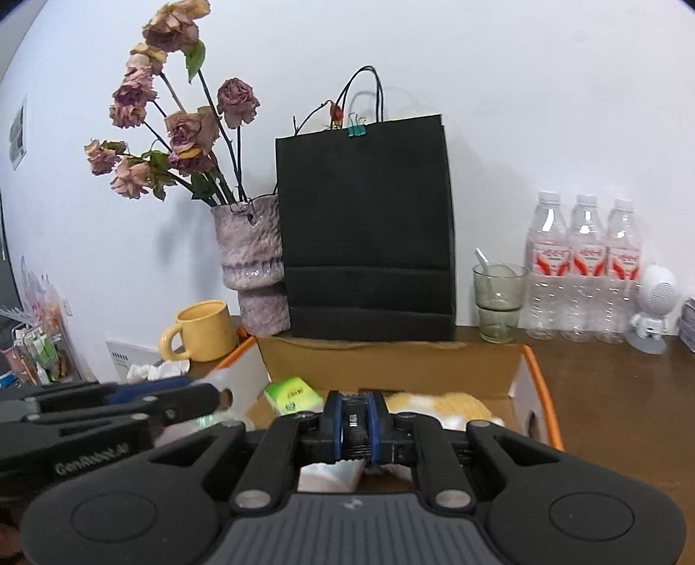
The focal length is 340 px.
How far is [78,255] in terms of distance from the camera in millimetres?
1016

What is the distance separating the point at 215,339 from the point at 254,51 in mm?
553

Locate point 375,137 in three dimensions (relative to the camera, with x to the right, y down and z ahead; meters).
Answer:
(0.037, -0.196, 0.429)

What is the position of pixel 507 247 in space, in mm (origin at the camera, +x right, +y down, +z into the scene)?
(257, -62, 505)

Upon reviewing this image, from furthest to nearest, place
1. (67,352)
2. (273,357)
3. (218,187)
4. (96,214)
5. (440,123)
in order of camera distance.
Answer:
(67,352) → (96,214) → (218,187) → (273,357) → (440,123)

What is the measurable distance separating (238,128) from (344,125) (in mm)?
171

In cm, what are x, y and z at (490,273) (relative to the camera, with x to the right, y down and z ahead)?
(22.8, -1.9, 51.2)

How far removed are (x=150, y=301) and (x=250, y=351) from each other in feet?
2.183

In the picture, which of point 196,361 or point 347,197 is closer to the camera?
point 347,197

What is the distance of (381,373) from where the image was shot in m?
0.386

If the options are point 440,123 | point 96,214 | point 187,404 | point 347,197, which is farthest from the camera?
point 96,214

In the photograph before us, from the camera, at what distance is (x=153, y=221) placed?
2.580 ft

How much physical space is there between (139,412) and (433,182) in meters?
0.393

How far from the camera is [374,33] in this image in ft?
1.518

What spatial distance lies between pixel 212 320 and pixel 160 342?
9.6 centimetres

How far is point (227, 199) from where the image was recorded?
0.533m

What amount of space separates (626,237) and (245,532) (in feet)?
1.834

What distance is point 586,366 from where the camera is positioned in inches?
15.00

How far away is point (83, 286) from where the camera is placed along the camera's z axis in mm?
1063

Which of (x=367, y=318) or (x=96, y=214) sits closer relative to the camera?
(x=367, y=318)

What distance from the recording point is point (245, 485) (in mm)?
56

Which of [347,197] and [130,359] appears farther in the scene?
[130,359]

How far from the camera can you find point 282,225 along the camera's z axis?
0.510m
